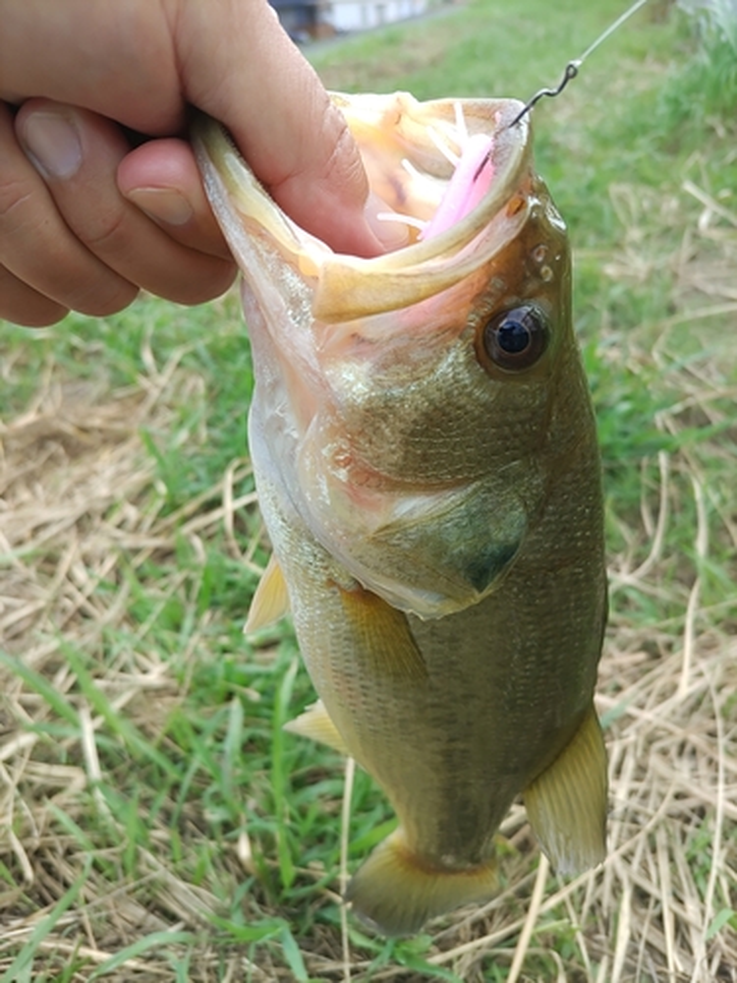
To grasp the pink soft lure, what opening width is needed, in cm? Digits only.
0.8
